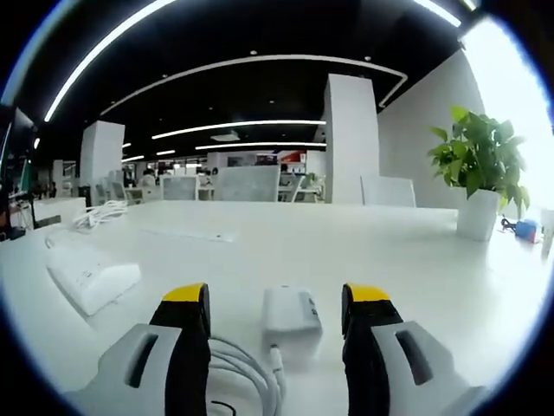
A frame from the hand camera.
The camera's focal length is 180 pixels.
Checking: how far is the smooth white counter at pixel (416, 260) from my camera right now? 0.2 metres or so.
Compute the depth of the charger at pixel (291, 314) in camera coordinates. Roughly 0.1 metres from the viewpoint.
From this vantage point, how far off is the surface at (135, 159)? It's 4.2 metres away.
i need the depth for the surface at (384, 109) 2.6 metres, roughly.
